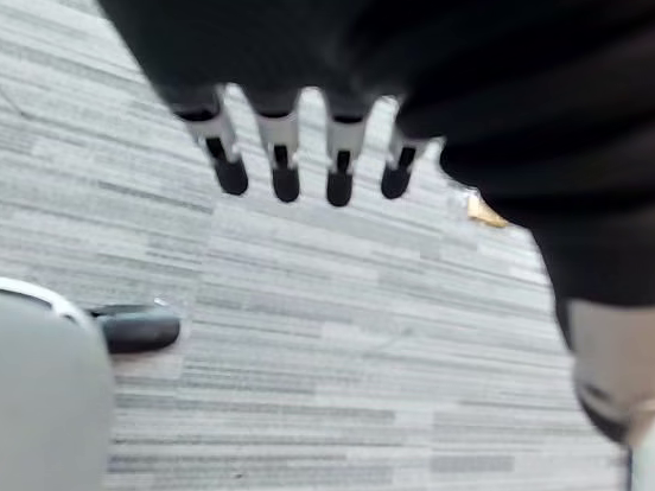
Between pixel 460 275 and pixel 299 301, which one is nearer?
pixel 299 301

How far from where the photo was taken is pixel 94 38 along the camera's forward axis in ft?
1.972

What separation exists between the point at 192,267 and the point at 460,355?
570 millimetres

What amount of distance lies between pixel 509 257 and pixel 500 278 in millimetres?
61

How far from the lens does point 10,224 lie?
51.1 cm

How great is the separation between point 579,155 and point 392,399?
2.226 feet

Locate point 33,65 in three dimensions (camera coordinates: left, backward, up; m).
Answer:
(0.449, -0.563, 0.274)

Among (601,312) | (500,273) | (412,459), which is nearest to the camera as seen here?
(601,312)

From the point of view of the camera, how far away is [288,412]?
0.599 m

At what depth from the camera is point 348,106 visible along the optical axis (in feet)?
0.300

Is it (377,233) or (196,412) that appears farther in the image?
(377,233)

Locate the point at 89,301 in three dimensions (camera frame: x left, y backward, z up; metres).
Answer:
(0.352, -0.527, -0.084)

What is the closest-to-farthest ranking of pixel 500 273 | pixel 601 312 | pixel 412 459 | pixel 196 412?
1. pixel 601 312
2. pixel 196 412
3. pixel 412 459
4. pixel 500 273

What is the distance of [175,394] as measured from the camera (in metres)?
0.543

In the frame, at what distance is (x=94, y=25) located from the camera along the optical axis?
1.986 feet

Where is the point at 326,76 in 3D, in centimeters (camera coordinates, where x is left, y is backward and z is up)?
(0.0, -7.1, 3.3)

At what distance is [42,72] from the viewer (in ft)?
1.853

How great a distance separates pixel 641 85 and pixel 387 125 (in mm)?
743

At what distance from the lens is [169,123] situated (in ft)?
2.022

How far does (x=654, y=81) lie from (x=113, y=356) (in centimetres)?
62.8

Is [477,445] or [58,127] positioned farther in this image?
[477,445]

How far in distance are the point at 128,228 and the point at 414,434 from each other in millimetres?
636

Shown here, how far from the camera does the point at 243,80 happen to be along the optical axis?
0.072m
